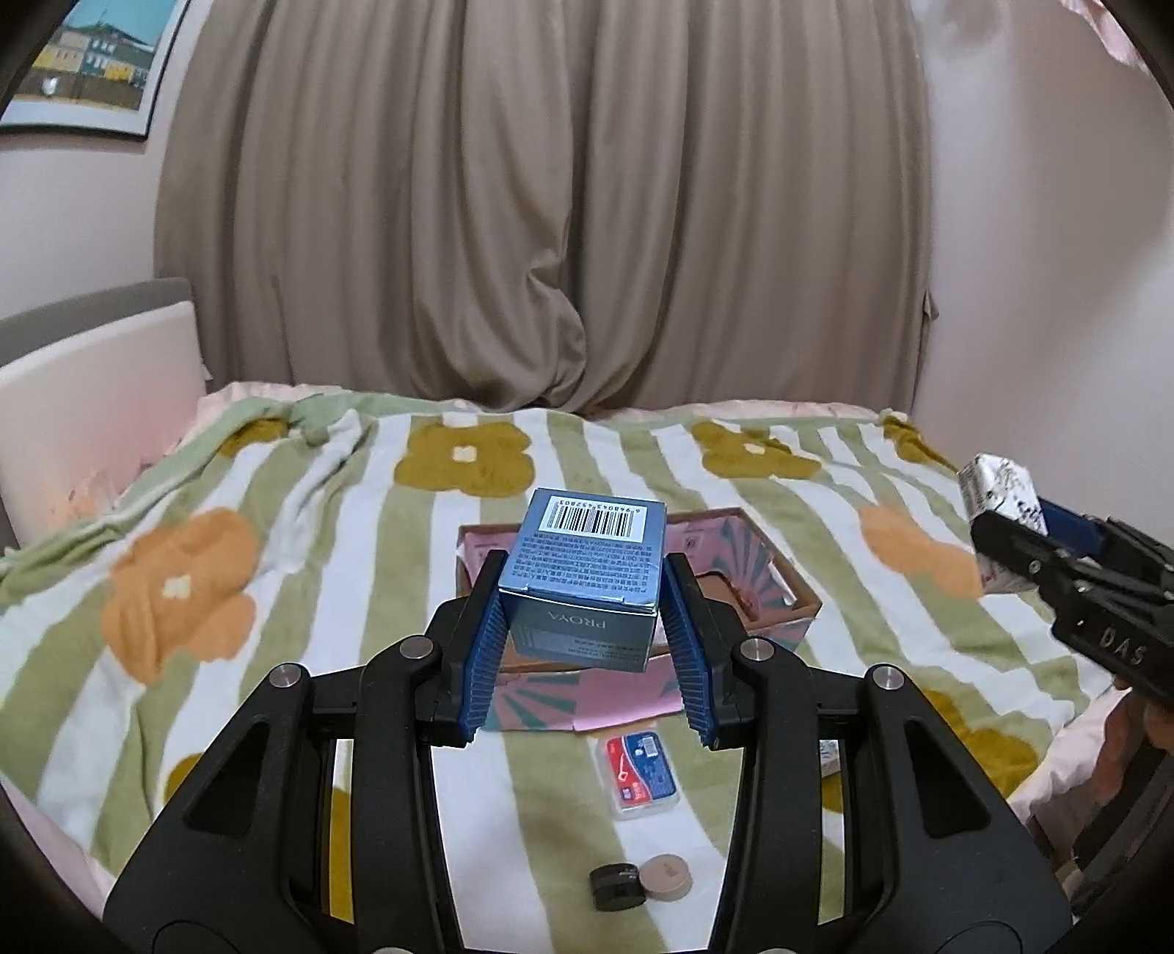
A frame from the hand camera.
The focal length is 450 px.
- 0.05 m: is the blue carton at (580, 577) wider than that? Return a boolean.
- false
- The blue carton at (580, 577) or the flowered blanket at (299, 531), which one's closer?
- the blue carton
